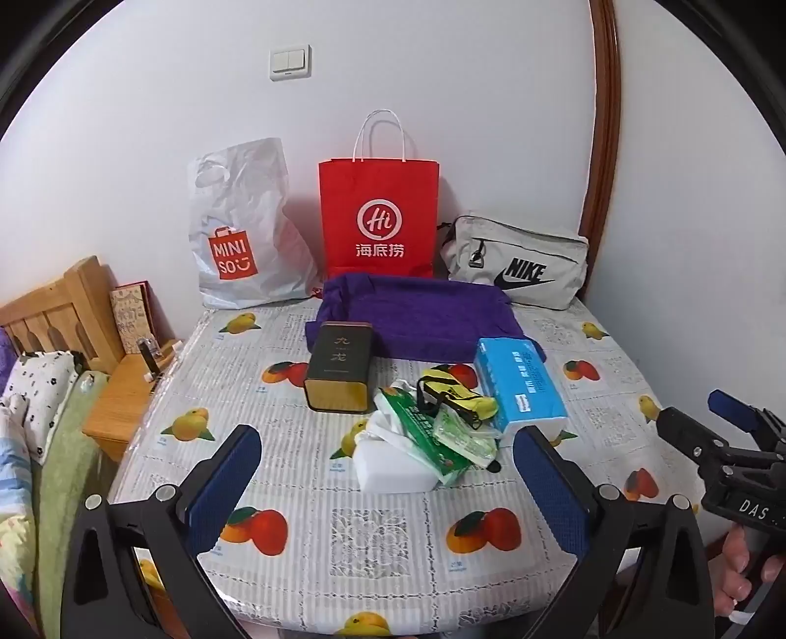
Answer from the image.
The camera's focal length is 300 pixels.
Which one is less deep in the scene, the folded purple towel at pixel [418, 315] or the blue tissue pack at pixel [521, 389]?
The blue tissue pack is nearer the lens.
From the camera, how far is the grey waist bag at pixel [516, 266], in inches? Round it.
Estimated at 23 in.
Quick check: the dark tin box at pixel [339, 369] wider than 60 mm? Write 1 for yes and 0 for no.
1
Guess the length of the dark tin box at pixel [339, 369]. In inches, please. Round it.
My estimate is 5 in.
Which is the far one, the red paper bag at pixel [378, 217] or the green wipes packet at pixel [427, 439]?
The red paper bag is deeper.
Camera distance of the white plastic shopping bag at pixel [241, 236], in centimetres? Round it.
About 45 cm.
